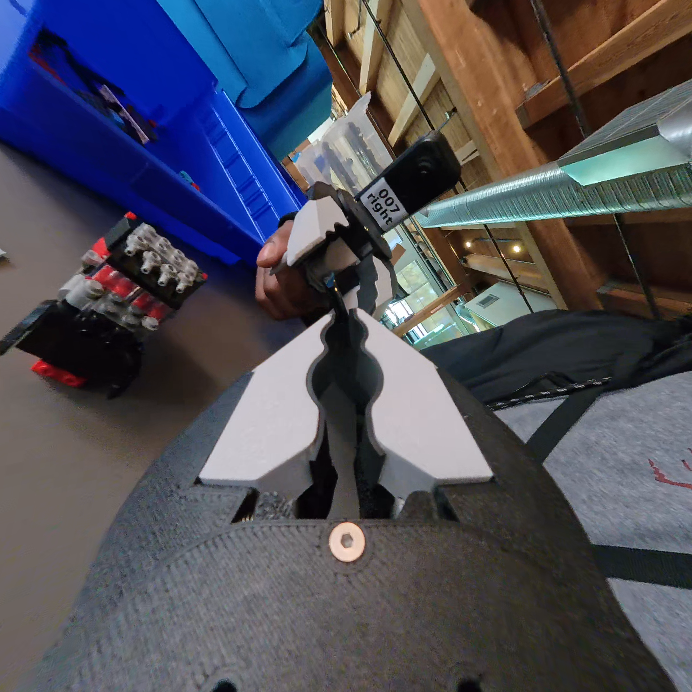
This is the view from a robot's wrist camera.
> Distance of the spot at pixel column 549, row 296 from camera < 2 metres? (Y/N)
N
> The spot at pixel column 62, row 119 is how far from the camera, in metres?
0.158 metres from the camera.
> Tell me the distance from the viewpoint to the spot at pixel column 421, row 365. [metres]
Its depth is about 0.097 metres.
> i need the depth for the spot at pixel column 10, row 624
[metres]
It's about 0.075 metres away.
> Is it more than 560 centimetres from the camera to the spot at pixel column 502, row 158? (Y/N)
N
